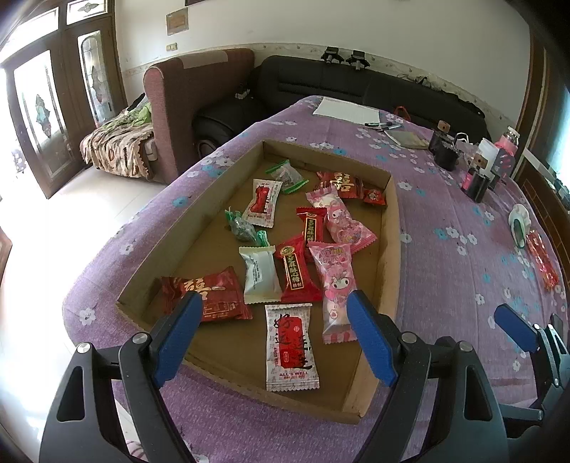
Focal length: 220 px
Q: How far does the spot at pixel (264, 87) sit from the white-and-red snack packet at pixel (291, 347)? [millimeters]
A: 1729 millimeters
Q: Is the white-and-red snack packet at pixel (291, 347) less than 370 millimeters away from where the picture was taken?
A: yes
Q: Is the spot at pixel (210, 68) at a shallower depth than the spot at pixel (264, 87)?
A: yes
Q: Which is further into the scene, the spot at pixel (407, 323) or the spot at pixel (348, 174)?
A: the spot at pixel (348, 174)
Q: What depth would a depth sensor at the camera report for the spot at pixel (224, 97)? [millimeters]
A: 1337 millimeters
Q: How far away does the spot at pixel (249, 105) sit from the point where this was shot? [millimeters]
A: 1341 millimeters
